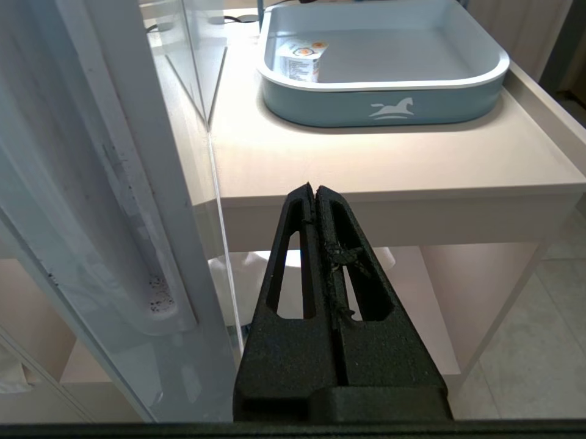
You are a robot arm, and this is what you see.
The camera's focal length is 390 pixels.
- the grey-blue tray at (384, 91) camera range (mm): 494
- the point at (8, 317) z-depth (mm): 661
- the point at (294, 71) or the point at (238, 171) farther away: point at (294, 71)
